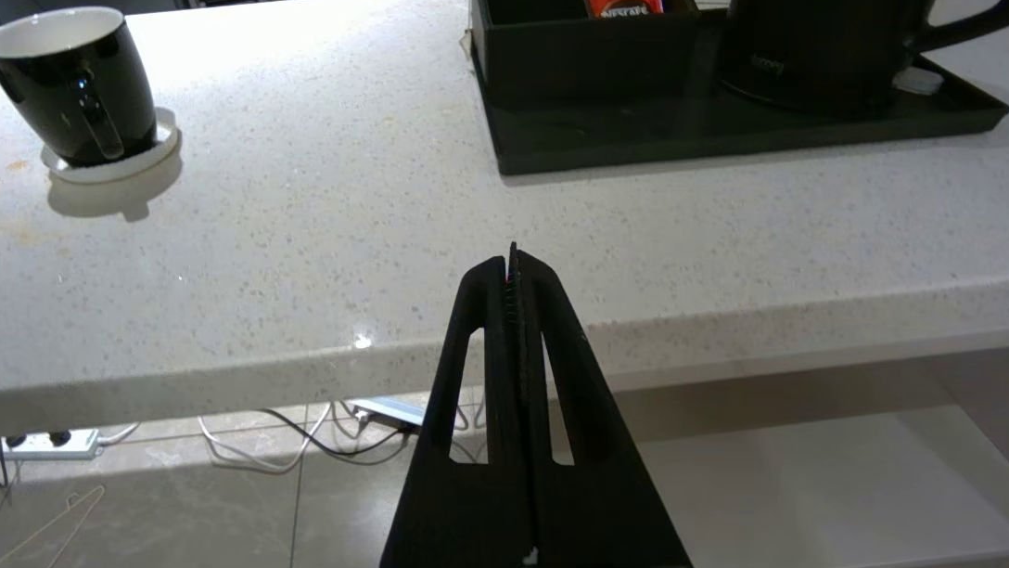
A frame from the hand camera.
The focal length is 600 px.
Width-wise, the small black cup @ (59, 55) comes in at 80mm.
